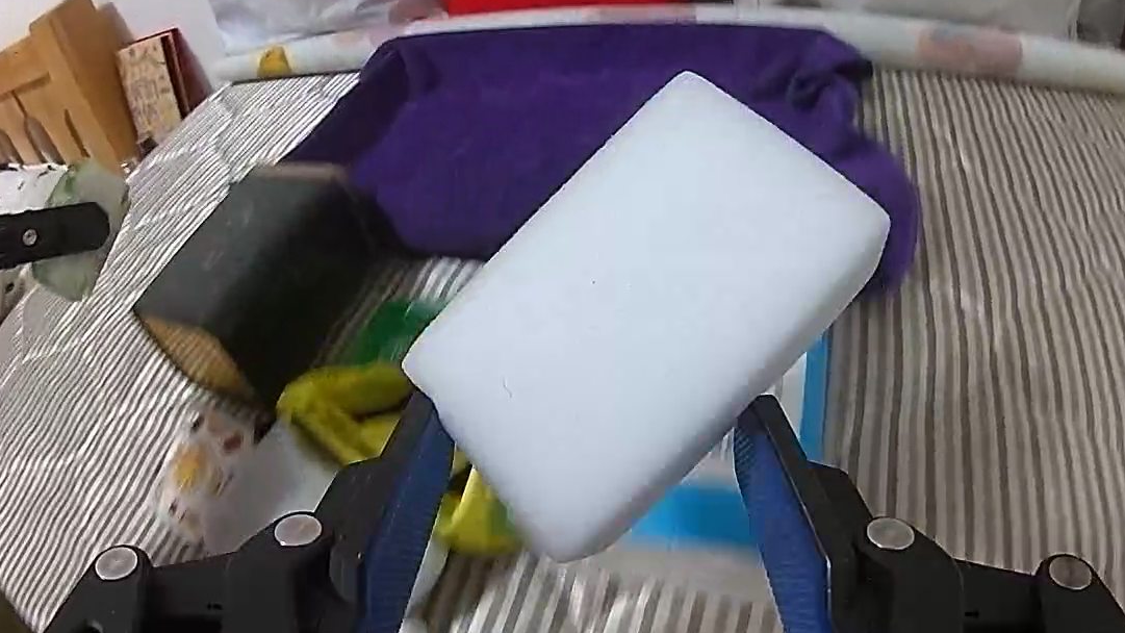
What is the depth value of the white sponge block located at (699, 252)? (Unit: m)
0.106 m, roughly.

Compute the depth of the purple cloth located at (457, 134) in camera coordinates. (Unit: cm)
I'd estimate 43.1 cm.

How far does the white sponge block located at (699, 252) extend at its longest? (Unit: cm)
8.0 cm or so.

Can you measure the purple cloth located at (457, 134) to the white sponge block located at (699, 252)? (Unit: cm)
That's roughly 35.2 cm.

